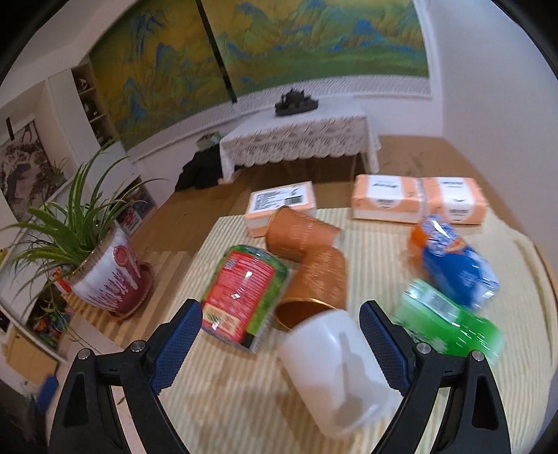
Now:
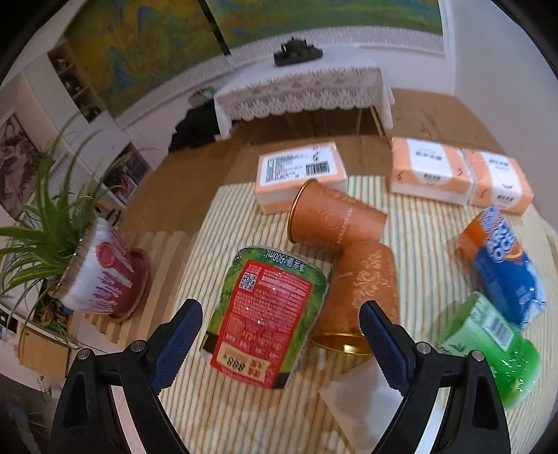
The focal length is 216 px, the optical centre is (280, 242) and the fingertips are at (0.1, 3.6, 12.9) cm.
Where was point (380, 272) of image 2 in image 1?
[328, 264]
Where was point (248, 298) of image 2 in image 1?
[229, 274]
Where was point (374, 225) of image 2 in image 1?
[328, 234]
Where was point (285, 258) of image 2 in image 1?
[257, 251]
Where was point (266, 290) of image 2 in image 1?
[242, 269]
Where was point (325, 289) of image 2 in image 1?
[287, 277]
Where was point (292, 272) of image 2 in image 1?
[261, 259]
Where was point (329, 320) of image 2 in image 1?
[286, 294]
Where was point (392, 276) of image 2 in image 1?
[340, 268]
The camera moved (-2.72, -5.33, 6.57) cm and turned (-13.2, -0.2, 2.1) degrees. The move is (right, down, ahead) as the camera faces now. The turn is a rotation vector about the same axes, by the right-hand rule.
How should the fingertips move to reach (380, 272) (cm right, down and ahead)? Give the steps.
In image 1: (328, 264)
Lens distortion: small
Corrected for the turn = (328, 264) rotated by (13.2, 0.2, -2.1) degrees = (329, 212)
Parallax in y = 212 - 272 = -60 px
Pixels from centre = 212 - 242 = -30 px
Depth = (focal length × move down - pixels from centre × move ahead) / parallax = (216 × (-5.33) - (-30) × 6.57) / (-60) = (-1151.28 - (-197.1)) / (-60) = -954.18 / (-60) = 15.9 cm
Right of the camera ≈ 8.1 cm
Down from the camera ≈ 2.5 cm
From the fingertips = (right, down, depth) - fingertips = (8.1, 2.5, 15.9) - (0.1, 3.6, 12.9) = (8.0, -1.1, 3.0) cm
Is that point where the fingertips would close? no
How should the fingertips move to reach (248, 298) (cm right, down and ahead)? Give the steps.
In image 1: (229, 274)
Lens distortion: small
Corrected for the turn = (229, 274) rotated by (13.2, 0.2, -2.1) degrees = (231, 226)
Parallax in y = 226 - 298 = -72 px
Pixels from centre = 226 - 242 = -16 px
Depth = (focal length × move down - pixels from centre × move ahead) / parallax = (216 × (-5.33) - (-16) × 6.57) / (-72) = (-1151.28 - (-105.12)) / (-72) = -1046.16 / (-72) = 14.5 cm
Right of the camera ≈ -2.2 cm
Down from the camera ≈ 3.9 cm
From the fingertips = (right, down, depth) - fingertips = (-2.2, 3.9, 14.5) - (0.1, 3.6, 12.9) = (-2.3, 0.3, 1.6) cm
Is that point where the fingertips would close? maybe
